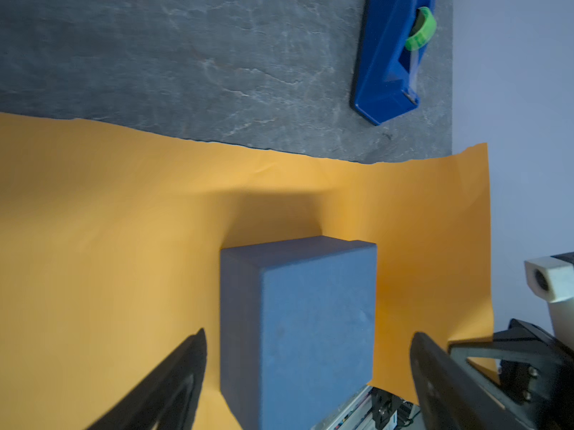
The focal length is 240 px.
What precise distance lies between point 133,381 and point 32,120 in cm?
17.2

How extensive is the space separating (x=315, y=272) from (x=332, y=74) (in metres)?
0.224

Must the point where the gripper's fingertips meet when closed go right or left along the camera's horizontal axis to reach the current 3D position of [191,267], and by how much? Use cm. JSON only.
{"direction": "left", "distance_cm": 8.3}

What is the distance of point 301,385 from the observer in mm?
183

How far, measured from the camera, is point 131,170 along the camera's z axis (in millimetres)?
177

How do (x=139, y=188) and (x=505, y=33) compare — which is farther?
(x=505, y=33)

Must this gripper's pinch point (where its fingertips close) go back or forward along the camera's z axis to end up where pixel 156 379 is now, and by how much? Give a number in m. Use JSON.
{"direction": "back", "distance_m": 0.024}

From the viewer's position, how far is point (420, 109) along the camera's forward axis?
1.390 feet

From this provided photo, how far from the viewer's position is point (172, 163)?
19.2 centimetres

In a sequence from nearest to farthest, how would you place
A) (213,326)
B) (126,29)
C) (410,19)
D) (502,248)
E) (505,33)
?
(126,29)
(213,326)
(410,19)
(505,33)
(502,248)

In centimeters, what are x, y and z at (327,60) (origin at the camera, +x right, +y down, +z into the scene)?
(4.8, -17.0, 27.9)

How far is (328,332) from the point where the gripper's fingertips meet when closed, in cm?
11.5

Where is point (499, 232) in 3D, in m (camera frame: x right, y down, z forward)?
(0.493, 0.039, 0.532)

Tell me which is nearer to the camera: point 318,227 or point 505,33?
point 318,227

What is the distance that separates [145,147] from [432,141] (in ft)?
1.595

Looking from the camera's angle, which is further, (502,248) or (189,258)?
(502,248)

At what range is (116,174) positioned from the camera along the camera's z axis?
17.3cm

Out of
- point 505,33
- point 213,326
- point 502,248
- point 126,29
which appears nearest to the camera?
point 126,29

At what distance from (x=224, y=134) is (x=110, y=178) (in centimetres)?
8.8

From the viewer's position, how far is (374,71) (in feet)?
0.931

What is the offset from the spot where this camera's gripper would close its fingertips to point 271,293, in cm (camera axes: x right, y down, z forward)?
(-1.5, -0.1, 6.7)

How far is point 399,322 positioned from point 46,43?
34.7 cm

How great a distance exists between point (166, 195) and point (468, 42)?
2.182 ft

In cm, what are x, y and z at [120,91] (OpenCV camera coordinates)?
(-11.2, -7.8, 17.1)

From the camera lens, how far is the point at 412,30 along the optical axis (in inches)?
10.72

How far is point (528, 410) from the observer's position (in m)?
0.198

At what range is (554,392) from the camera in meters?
0.192
